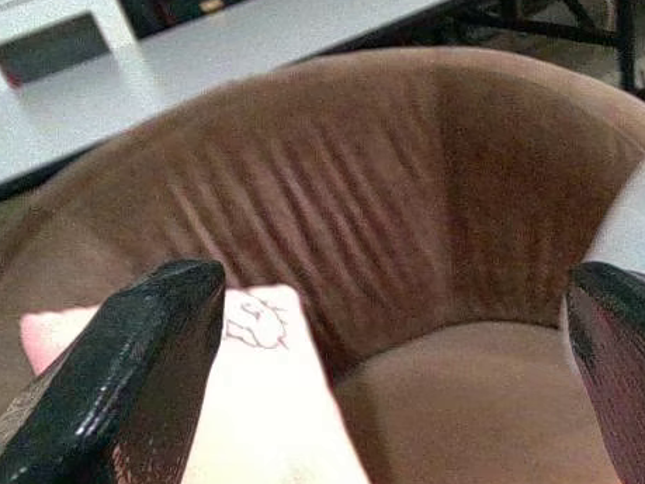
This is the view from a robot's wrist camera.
What is the depth value of point (486,279)? [cm]
The camera is 73.2 cm from point (486,279).

Estimate how far from the lens point (437,315) is. [cm]
77.5 cm, roughly.

Say how far point (531,441) is from point (166,80). [cm]
approx 74.9 cm

Order point (557,172) and point (166,80) by distance to the camera: which is closest?
That would be point (557,172).

Q: distance between point (146,249) and point (437,315)? [cm]
Approximately 38.4 cm.

So how far away from us is point (304,334) in this picture? [cm]
59.5 cm, roughly.

